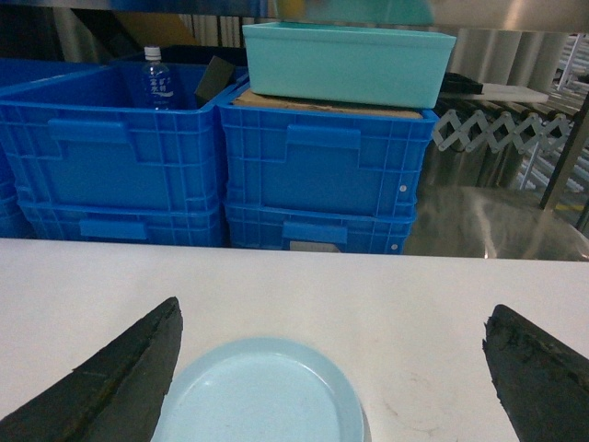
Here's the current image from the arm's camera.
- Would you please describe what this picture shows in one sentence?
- A pale round dish lies on a white tabletop between two dark gripper fingers, with blue plastic crates, a teal box and a bottle behind the table.
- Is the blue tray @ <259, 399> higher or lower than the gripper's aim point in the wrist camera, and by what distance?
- down by 25.1cm
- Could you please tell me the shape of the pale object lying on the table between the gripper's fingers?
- It is round.
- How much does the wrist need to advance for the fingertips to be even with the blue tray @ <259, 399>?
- about 14.8cm
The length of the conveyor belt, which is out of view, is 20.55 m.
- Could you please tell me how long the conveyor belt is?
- 20.55 m
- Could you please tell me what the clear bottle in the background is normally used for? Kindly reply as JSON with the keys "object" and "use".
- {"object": "bottle", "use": "holding liquid, such as drinking water"}
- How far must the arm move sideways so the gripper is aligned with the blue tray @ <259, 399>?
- left by 4.9cm
